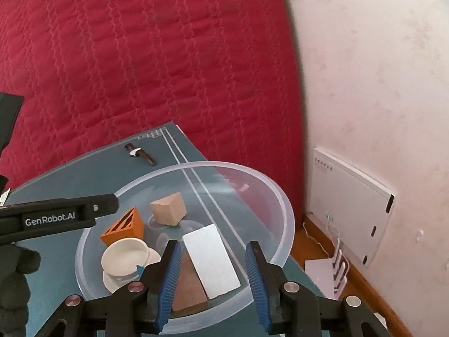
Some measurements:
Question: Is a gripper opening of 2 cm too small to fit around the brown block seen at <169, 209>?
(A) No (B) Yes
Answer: (B) Yes

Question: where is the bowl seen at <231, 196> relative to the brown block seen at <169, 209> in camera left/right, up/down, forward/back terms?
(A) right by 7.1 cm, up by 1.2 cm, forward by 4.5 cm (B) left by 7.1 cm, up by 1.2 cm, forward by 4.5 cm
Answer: (A) right by 7.1 cm, up by 1.2 cm, forward by 4.5 cm

